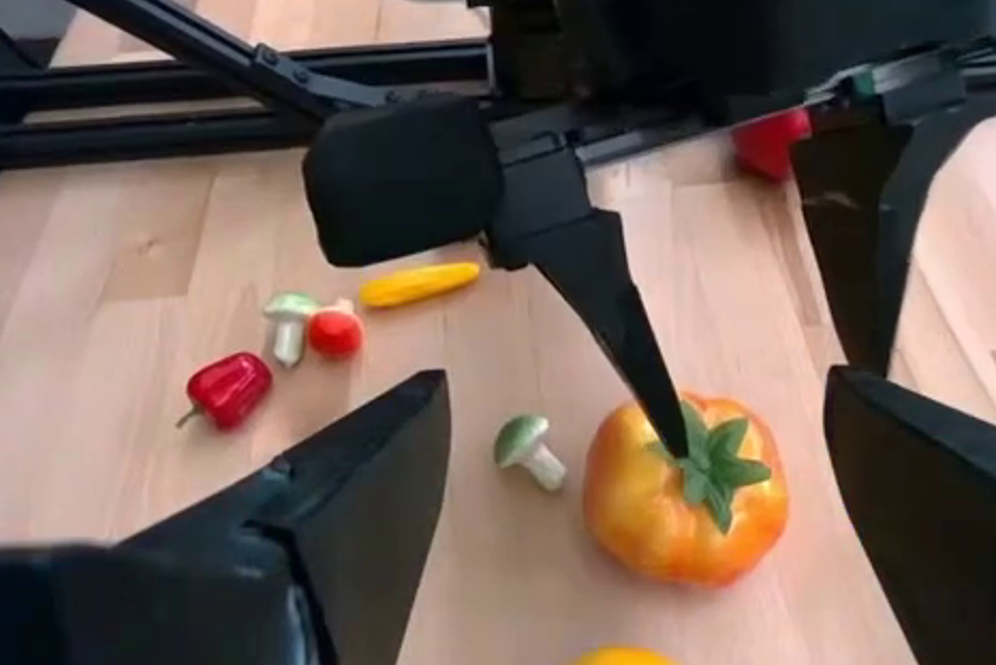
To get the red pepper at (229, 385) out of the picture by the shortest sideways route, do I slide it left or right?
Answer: left
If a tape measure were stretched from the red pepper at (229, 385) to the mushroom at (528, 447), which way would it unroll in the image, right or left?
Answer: right
